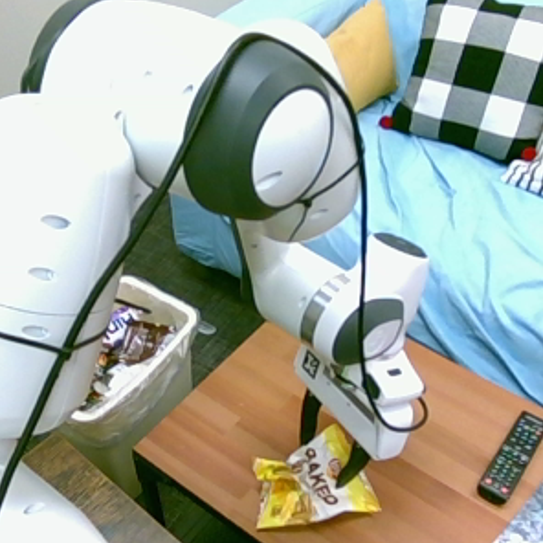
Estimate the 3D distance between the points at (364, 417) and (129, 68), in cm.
58.1
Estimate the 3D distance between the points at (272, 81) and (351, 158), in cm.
17.8
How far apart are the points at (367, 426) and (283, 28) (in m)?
0.522
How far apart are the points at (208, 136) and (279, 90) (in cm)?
4.5
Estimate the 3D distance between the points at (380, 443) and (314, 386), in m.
0.143
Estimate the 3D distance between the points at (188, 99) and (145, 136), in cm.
3.8
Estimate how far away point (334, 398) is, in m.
0.935
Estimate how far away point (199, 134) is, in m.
0.390
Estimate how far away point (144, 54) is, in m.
0.412
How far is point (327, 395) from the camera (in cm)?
94.8
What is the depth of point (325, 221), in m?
0.584
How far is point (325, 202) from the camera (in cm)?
56.6
